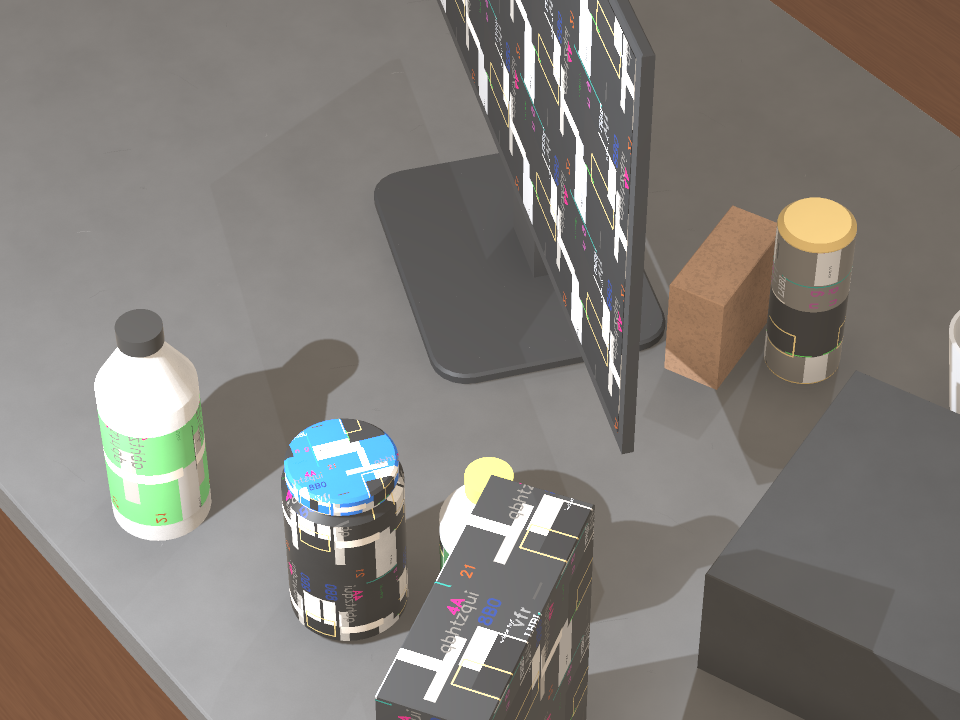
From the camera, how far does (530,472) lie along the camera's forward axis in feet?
6.054

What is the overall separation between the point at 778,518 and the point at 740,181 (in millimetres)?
422

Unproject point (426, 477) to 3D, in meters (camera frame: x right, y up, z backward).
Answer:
(-0.036, -0.079, -1.842)

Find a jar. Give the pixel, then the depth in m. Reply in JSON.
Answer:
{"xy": [345, 529], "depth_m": 1.660}

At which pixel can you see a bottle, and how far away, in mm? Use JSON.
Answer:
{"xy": [152, 432], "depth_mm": 1729}

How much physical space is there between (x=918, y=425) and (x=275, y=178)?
55.7 cm

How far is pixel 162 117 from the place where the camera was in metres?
2.099

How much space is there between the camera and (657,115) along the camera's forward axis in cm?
209.8

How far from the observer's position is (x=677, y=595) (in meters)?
1.771

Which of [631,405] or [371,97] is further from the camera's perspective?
[371,97]

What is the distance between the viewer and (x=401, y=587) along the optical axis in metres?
1.735

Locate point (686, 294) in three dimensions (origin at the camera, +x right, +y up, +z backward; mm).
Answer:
(139, 44, -1850)

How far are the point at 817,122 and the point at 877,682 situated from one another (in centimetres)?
59.0

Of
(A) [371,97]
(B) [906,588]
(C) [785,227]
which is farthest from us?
(A) [371,97]

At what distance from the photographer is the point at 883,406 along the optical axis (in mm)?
1758

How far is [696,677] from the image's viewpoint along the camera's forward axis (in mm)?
1725

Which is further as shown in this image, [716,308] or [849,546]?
[716,308]

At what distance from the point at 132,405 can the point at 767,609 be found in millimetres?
415

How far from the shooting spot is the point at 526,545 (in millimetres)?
1531
